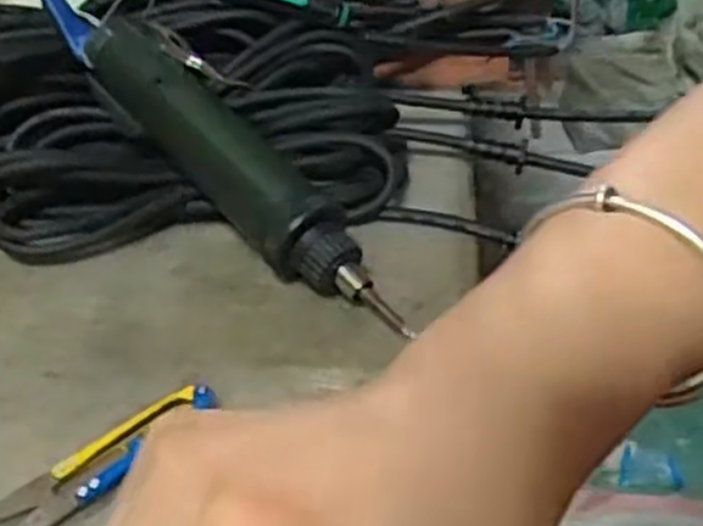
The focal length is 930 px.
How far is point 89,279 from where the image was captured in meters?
0.457

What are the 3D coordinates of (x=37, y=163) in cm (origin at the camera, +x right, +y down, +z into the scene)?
(-16.2, -5.1, 46.6)

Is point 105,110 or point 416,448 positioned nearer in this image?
point 416,448

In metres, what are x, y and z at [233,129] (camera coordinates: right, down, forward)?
(-0.061, -0.068, 0.471)

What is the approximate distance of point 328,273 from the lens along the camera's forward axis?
1.379ft

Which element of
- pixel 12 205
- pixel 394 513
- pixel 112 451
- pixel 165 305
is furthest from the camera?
pixel 12 205

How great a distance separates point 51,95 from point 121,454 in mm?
288

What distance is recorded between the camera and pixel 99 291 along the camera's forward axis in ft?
1.471

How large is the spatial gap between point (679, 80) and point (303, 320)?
225.5 centimetres

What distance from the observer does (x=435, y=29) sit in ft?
2.088

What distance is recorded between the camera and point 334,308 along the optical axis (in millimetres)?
425

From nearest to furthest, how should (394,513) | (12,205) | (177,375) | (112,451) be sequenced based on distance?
(394,513) → (112,451) → (177,375) → (12,205)

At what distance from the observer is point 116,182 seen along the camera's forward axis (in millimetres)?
476

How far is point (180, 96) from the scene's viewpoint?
46.6cm

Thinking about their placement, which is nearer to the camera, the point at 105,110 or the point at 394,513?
the point at 394,513

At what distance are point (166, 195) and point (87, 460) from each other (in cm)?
18.2

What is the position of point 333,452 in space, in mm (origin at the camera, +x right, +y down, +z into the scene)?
(-4, 38, 185)

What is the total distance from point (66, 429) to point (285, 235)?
0.428 feet

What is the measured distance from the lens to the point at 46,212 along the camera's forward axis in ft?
1.587

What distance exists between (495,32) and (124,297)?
0.338m

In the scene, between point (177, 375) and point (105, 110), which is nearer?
point (177, 375)

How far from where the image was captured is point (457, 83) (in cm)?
66.7

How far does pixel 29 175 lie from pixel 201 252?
0.098 m
